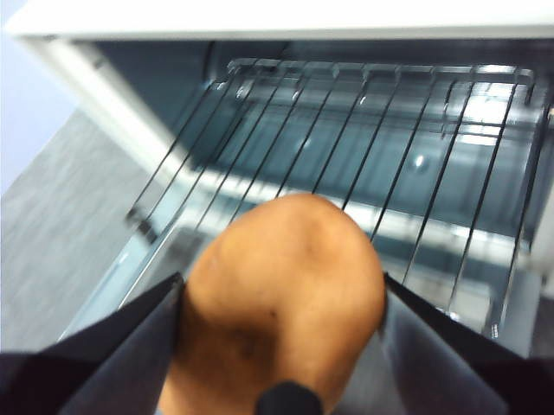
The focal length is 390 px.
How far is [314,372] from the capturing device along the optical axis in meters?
0.089

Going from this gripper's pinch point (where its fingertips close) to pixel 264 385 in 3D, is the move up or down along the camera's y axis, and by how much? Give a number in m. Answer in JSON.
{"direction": "down", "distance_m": 0.017}

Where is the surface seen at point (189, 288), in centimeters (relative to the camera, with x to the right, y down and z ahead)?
(-2.6, 2.3, 10.8)

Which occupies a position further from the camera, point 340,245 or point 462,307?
point 462,307

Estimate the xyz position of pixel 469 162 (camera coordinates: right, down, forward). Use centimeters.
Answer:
(12.9, -3.1, 27.3)

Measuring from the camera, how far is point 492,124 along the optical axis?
0.274 meters

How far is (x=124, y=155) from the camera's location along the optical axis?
18.22 inches

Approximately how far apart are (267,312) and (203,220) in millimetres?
280

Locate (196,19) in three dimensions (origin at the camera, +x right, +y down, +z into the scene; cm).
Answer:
(-3.1, -6.8, 14.2)

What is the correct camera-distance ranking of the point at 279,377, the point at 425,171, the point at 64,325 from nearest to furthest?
the point at 279,377
the point at 425,171
the point at 64,325

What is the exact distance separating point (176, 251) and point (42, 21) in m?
0.215

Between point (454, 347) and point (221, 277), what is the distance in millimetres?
56

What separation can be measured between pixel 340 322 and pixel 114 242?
1.143 ft

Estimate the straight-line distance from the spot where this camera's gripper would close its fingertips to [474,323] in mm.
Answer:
166

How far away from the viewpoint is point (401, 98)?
0.310m

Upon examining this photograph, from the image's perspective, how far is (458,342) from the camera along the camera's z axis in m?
0.088

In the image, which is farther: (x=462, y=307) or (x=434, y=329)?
(x=462, y=307)

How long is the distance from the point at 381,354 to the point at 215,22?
214 millimetres

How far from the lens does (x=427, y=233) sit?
0.237 meters

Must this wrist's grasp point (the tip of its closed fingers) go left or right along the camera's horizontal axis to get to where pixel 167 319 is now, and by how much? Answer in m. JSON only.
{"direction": "left", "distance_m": 0.032}

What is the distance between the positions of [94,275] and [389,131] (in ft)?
0.987

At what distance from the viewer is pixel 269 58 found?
1.193 feet

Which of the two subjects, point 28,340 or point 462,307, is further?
point 28,340

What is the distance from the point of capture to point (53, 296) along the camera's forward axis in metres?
0.382

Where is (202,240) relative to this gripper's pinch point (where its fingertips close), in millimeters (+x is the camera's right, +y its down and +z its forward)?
(-73, 6, 218)

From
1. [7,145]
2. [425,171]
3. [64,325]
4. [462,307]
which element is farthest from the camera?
[7,145]

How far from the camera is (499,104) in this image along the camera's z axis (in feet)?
0.919
